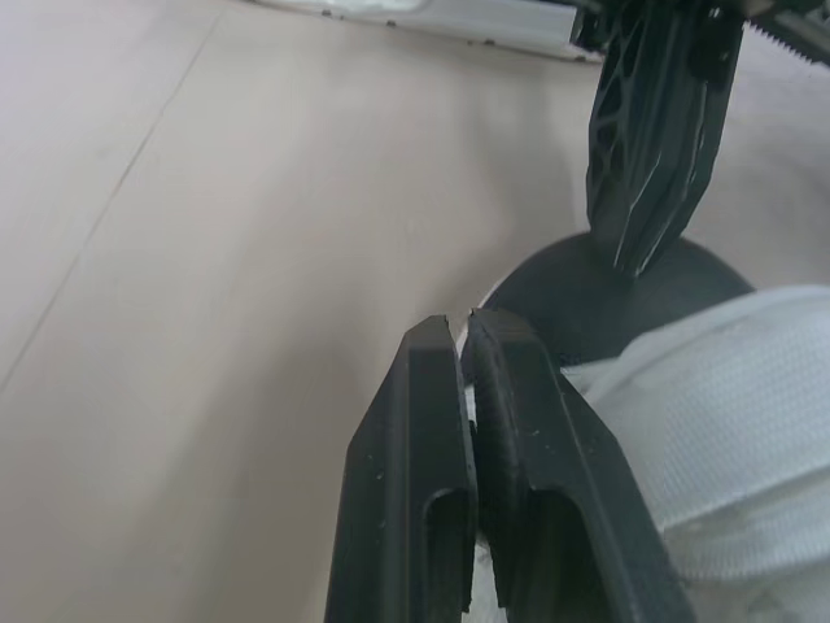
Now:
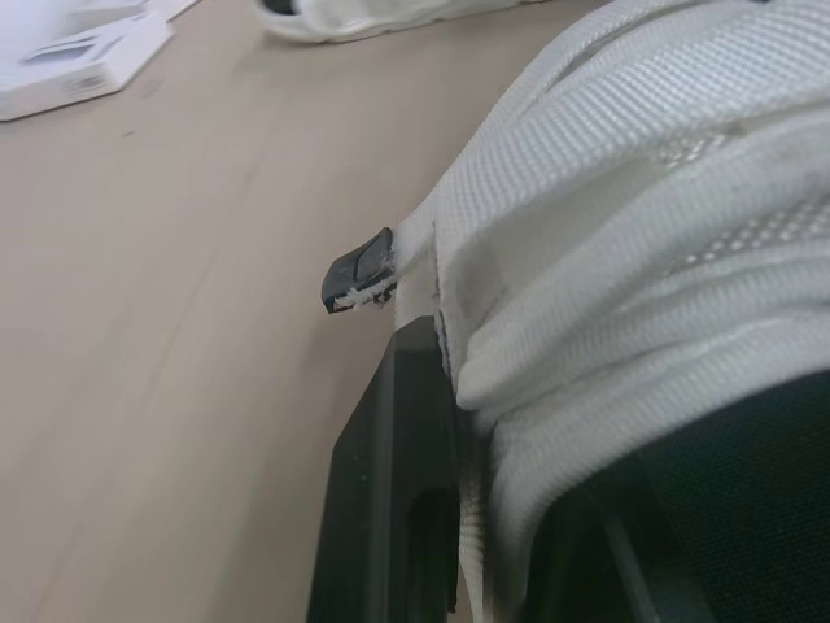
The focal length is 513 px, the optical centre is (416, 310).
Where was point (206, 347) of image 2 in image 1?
[25, 410]
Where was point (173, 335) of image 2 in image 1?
out of view
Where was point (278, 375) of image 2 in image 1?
[141, 478]
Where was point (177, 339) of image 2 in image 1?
out of view
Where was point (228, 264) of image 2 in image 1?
[70, 277]
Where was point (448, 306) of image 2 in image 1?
moved
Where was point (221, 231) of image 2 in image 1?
[60, 219]
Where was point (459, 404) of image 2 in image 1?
moved
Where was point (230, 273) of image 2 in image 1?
[71, 292]
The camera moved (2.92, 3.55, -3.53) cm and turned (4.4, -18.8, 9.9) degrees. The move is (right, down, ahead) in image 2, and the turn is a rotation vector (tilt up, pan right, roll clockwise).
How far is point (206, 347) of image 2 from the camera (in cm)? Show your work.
Match in image 1: (25, 410)
Lens distortion: small
With the camera's turn undone = (25, 410) rotated by (-4.4, 18.8, -9.9) degrees = (260, 476)
Shift in y = 476 - 347 = 129 px
Pixels from centre = 476 - 310 = 166 px
Depth = (focal length * move down - pixels from centre * move ahead) / shift = (513 * 3.55 - 166 * (-3.53)) / 129 = (1821.15 - (-585.98)) / 129 = 2407.13 / 129 = 18.7 cm
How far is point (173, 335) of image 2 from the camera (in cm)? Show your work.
Match in image 1: out of view, so can't triangulate
Estimated depth ~ 19.4 cm
